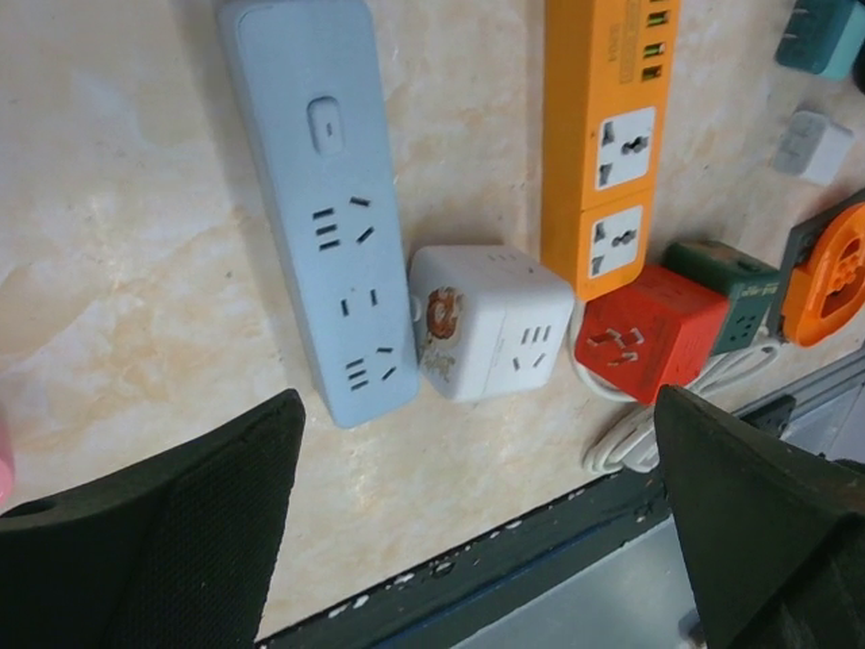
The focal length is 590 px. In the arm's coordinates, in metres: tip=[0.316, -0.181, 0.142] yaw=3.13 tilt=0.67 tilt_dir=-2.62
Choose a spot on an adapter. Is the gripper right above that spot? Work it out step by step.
Adapter: at (495, 298)
Where the gripper would land: (333, 261)
Gap right in the picture ~ 0.056 m
Gap up in the picture ~ -0.021 m
Picture right, in the arm's axes = (cos(yaw), sin(yaw)) = (cos(3.13), sin(3.13)) = (-1.000, 0.012)
Picture up, in the arm's axes = (-sin(yaw), cos(yaw)) = (-0.012, -1.000)
Move = gap right * picture right + gap up * picture up = 0.056 * (-1.000, 0.012) + (-0.021) * (-0.012, -1.000) = (-0.056, 0.022) m
Target = tip + move = (0.316, -0.181) + (-0.056, 0.022) = (0.260, -0.159) m
Distance to move = sqrt((-0.056)**2 + 0.022**2) = 0.060 m
Lined up (within 0.02 m)? 0.060 >= 0.02, so no
